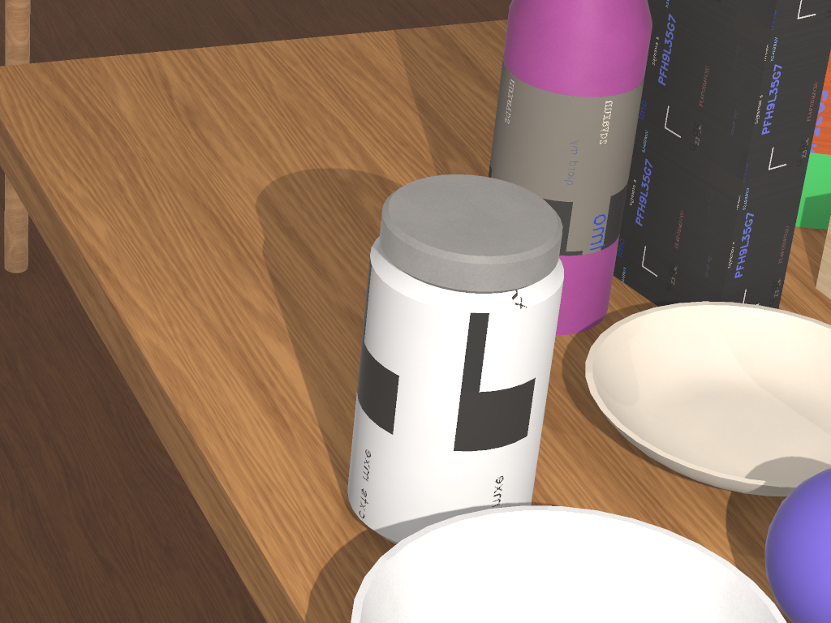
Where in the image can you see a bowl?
(720,392)

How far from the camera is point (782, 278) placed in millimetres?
1025

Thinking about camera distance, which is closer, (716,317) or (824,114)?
(716,317)

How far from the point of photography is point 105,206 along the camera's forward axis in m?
1.075

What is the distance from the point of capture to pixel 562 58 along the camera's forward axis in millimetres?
946

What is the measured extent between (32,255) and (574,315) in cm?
192.8

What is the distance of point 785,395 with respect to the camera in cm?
98.0

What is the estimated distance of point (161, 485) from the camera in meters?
2.468

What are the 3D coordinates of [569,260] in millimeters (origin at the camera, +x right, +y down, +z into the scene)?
(66, -22, 994)

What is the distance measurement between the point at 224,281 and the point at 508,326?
0.800 ft

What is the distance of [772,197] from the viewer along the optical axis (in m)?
0.993

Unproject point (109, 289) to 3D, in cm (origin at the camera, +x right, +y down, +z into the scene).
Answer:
(-13.3, -1.0, 101.2)

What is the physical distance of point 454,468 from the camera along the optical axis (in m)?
0.840

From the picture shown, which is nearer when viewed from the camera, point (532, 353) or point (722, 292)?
point (532, 353)

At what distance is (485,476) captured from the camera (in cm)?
84.5

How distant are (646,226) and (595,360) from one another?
0.347 feet

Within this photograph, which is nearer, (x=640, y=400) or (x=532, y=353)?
(x=532, y=353)

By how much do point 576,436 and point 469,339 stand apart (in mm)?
147
